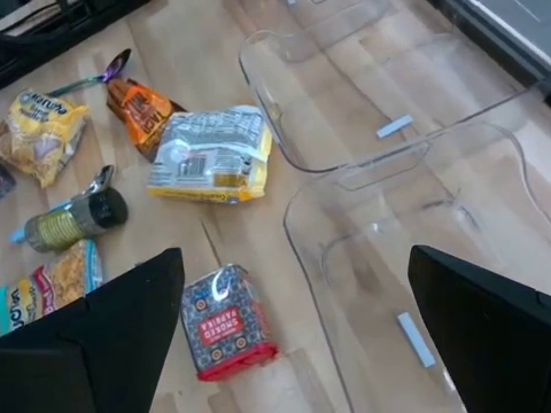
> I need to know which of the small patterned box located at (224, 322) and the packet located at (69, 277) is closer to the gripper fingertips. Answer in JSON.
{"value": "small patterned box"}
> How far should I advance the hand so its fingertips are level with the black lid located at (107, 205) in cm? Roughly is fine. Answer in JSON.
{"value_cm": 28}
